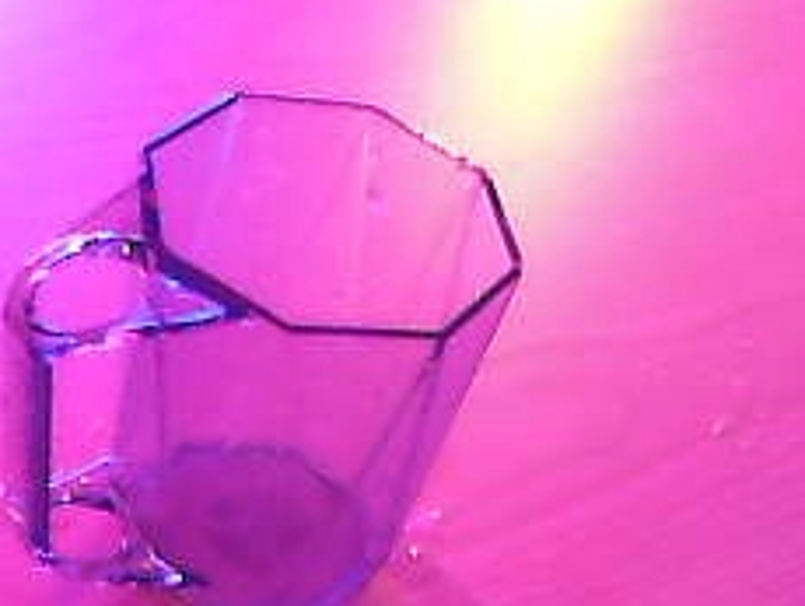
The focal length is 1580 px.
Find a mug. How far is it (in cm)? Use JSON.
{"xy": [246, 341], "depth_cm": 30.8}
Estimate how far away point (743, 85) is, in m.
0.633
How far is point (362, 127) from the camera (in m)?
0.366
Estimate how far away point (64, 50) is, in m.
0.538
